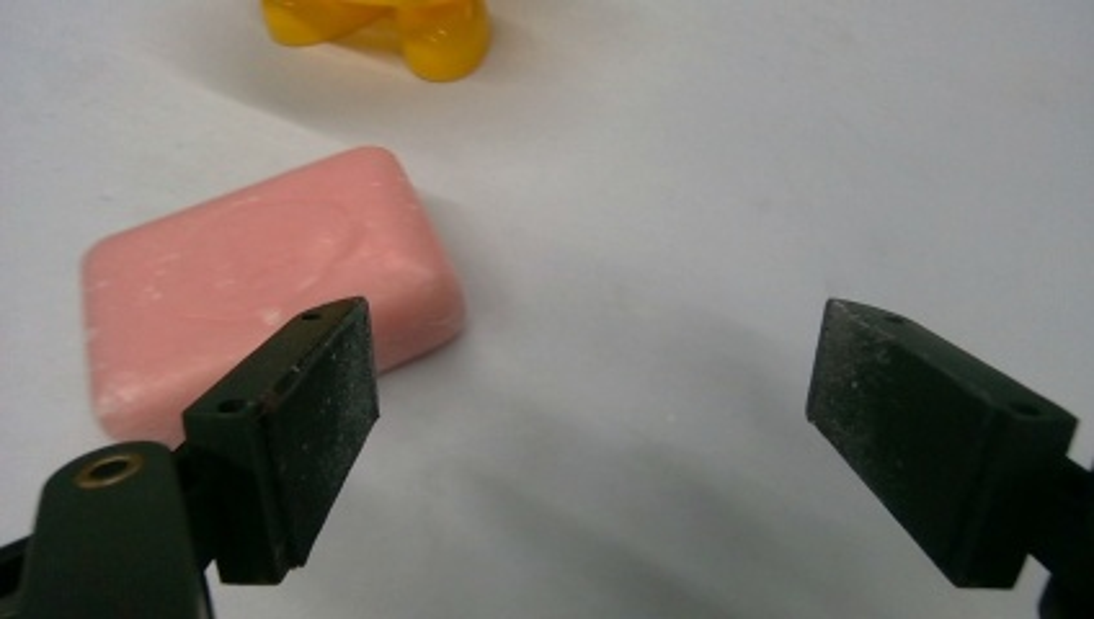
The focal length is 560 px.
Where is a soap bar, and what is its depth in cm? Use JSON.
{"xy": [316, 238], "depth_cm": 12.5}
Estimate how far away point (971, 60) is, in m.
0.194
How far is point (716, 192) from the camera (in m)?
0.166
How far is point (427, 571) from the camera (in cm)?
11.6
